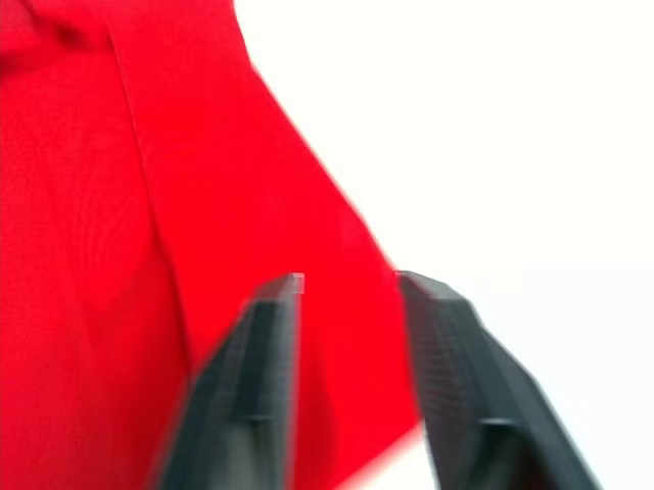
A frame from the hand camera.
At what distance from the camera does the point at x=183, y=426 appear?
A) 0.10 metres
B) 0.06 metres
Answer: B) 0.06 metres
Checking: how far is the point at x=529, y=409 from my camera right now?
A) 0.04 metres
B) 0.02 metres
C) 0.10 metres
D) 0.06 metres
Answer: D) 0.06 metres
For this image, determine the depth of the point at x=209, y=368.
A) 0.13 metres
B) 0.07 metres
Answer: B) 0.07 metres
Estimate the distance from the camera to the point at x=510, y=393.
A) 0.64 metres
B) 0.29 metres
C) 0.06 metres
D) 0.13 metres
Answer: C) 0.06 metres
Distance from camera to the point at x=339, y=215: does it exceed 0.11 metres?
A) No
B) Yes
Answer: B) Yes
Between the point at x=529, y=409 and the point at x=183, y=426, how far is it?
A) 0.05 metres
B) 0.11 metres
C) 0.03 metres
Answer: A) 0.05 metres
How far off is the point at x=264, y=366 from whoever took this picture?
A) 0.28 metres
B) 0.06 metres
C) 0.14 metres
Answer: B) 0.06 metres
The point at x=241, y=358 is how far from the camera?
A) 0.04 metres
B) 0.07 metres
C) 0.01 metres
D) 0.02 metres
Answer: B) 0.07 metres
